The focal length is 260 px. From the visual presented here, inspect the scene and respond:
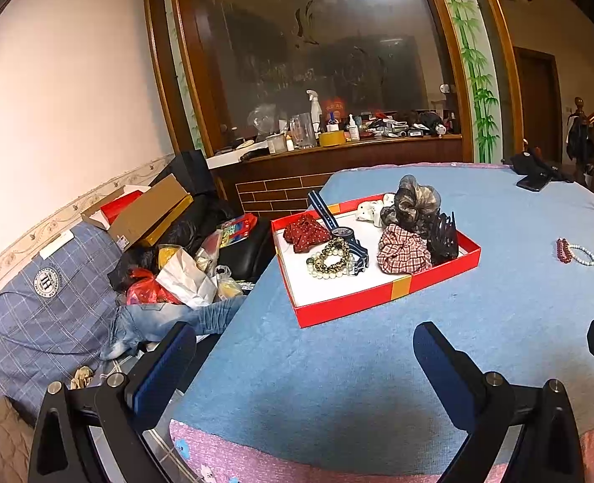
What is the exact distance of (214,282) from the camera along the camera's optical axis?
94.5cm

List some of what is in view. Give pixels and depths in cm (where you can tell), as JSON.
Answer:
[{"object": "red box", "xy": [395, 290], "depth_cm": 27.8}, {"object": "sofa", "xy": [44, 304]}, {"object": "white pearl bracelet", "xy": [583, 256]}, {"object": "striped-band watch", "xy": [343, 233]}, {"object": "cluttered wooden counter", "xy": [349, 136], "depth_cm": 98.6}, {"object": "bead bracelet", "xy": [328, 262]}]

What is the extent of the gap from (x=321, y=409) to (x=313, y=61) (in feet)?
4.15

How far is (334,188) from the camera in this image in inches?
28.38

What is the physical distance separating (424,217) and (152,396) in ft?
1.31

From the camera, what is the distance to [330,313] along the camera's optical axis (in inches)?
10.89

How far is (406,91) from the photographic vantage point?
90.7 centimetres

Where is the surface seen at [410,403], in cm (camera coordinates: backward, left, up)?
(-17.0, -9.5, -13.6)

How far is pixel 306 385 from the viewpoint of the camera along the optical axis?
21.4 cm

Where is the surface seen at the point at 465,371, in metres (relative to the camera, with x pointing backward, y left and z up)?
(-0.065, -0.056, -0.043)

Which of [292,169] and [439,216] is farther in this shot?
[292,169]

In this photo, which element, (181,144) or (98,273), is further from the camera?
(181,144)

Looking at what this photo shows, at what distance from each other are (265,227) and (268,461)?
3.512ft

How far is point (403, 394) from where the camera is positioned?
18.0 cm

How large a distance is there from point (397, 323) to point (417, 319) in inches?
0.90

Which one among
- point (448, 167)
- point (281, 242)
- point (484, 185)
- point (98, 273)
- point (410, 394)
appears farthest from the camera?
point (98, 273)

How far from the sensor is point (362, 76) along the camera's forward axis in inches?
37.28

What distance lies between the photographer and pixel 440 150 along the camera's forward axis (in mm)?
852
